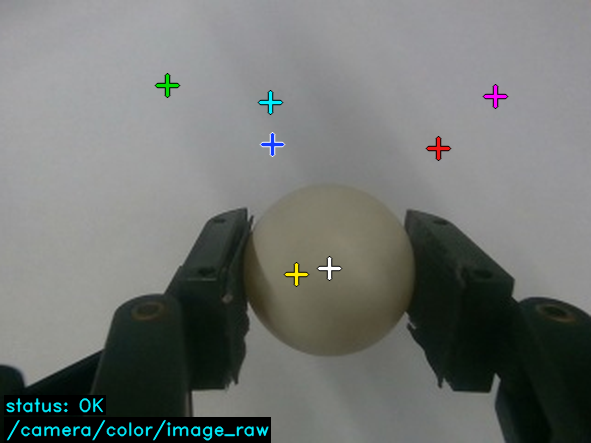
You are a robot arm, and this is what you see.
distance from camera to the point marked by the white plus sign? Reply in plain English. I'd estimate 70 mm.
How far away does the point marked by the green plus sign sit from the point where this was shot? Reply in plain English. Close to 209 mm.
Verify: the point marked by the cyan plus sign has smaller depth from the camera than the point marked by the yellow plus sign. No.
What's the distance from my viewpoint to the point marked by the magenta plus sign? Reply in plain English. 237 mm.
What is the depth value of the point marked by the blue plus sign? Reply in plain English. 213 mm from the camera.
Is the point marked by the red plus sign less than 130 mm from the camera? No.
